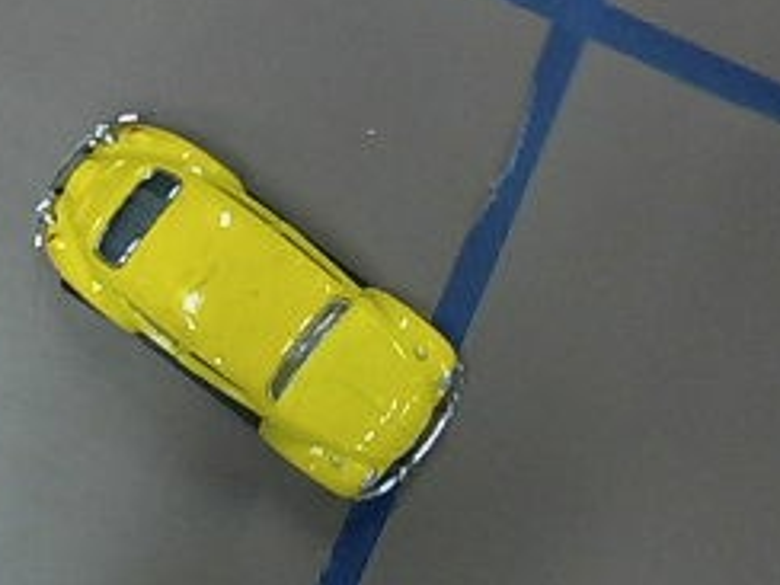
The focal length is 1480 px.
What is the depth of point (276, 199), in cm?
36.7
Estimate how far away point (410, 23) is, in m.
0.366
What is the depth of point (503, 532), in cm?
37.4
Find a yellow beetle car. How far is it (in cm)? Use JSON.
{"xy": [155, 238], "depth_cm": 34.4}
